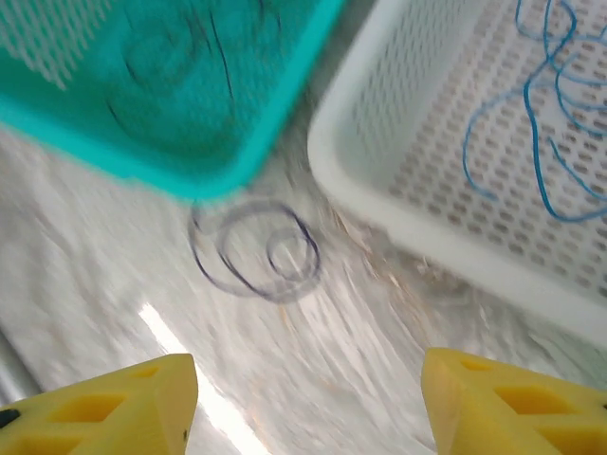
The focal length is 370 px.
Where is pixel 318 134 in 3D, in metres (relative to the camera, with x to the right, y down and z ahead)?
(0.007, -0.048, 0.190)

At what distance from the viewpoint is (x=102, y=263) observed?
304 millimetres

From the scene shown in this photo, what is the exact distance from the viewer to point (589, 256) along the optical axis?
256mm

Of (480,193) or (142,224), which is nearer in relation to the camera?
(480,193)

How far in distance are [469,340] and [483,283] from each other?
11.1cm

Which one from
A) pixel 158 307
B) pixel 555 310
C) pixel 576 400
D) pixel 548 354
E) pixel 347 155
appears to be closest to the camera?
pixel 576 400

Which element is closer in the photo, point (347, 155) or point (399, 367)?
point (347, 155)

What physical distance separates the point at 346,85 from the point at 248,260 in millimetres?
154

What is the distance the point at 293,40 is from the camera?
0.32 m

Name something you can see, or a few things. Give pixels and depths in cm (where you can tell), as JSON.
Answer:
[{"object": "white basket", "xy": [379, 180], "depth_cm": 28.0}, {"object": "blue cable", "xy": [535, 133]}, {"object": "teal basket", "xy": [199, 123], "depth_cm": 31.4}, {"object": "small dark coil", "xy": [256, 254], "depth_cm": 29.1}, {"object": "counter", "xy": [398, 322], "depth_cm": 26.9}]

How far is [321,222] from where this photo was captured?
29.0 centimetres

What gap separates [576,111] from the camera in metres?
0.28

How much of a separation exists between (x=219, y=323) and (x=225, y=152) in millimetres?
138

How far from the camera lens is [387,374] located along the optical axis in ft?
0.86

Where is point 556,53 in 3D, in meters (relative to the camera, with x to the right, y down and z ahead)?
(0.196, -0.136, 0.286)

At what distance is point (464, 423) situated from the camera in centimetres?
7.1

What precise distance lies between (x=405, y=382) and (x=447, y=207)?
130 millimetres

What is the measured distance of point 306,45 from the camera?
0.20 metres
